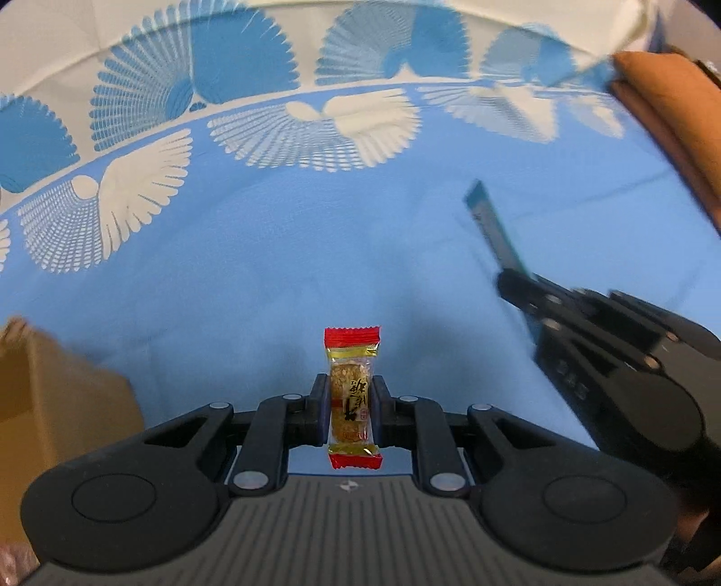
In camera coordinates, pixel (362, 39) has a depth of 348 millimeters.
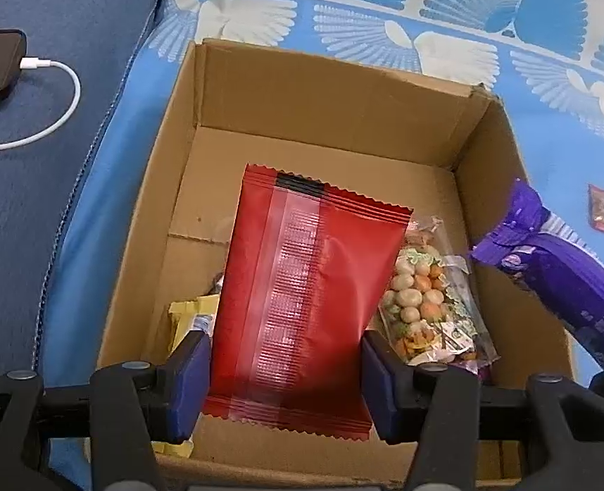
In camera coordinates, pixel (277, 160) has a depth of 485 millimeters.
